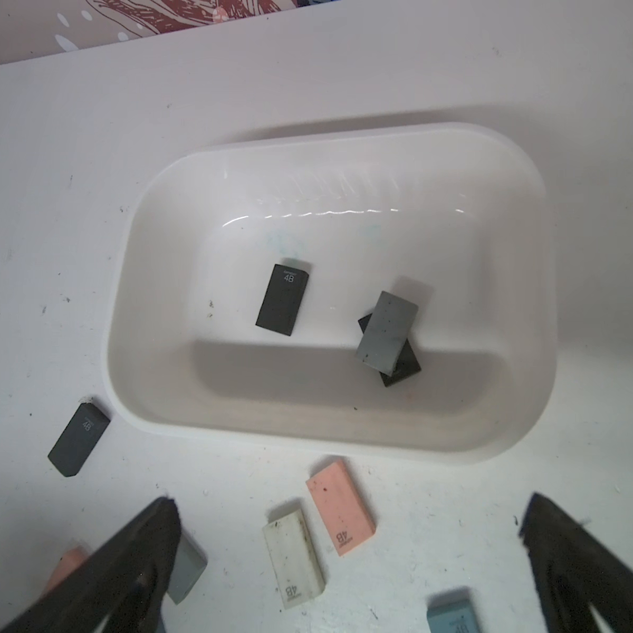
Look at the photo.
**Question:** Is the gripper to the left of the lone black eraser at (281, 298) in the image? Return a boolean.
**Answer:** False

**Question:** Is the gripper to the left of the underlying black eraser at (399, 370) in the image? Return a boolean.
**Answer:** True

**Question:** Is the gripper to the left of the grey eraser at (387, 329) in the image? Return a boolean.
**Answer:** True

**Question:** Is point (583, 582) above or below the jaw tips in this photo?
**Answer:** Point (583, 582) appears below the jaw tips in the photo.

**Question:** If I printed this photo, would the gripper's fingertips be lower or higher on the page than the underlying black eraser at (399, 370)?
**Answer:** The gripper's fingertips are lower in the photo.

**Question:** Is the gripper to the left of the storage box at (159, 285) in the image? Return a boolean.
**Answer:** False

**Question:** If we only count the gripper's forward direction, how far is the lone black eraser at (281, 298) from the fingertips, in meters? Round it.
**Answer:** Around 0.17 m to go.

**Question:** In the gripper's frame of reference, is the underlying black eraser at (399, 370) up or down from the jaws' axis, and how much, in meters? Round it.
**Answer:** Shift 0.04 m down.

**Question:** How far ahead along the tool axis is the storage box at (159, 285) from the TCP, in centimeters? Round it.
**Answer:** 16 cm from the fingertips.

